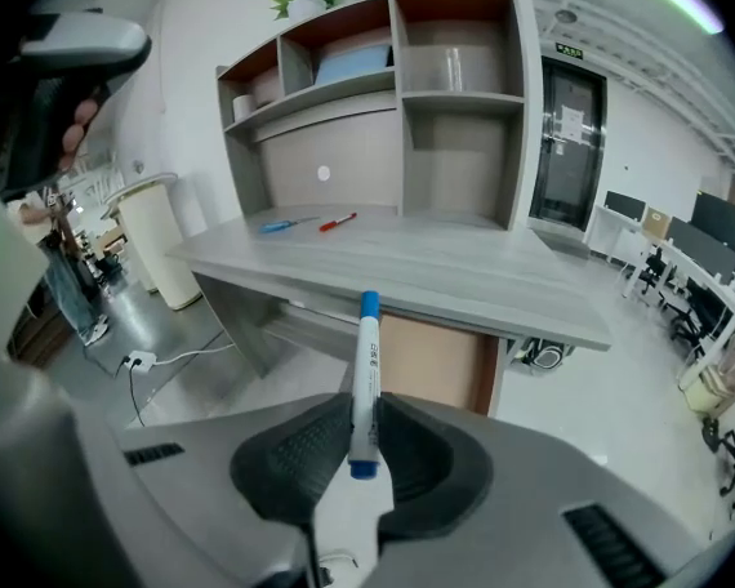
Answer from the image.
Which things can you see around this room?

There is a desk with shelves, some pens, a dark door, a plant, office chairs, monitors and a person.

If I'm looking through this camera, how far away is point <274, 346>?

910 millimeters

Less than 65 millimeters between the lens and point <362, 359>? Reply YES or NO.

NO

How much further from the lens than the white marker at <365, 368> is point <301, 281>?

107 millimeters

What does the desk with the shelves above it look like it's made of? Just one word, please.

wood

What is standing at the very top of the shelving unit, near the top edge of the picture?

a potted plant

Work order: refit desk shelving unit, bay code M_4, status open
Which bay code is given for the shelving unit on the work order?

M_4

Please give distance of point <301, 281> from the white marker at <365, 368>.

148 millimeters

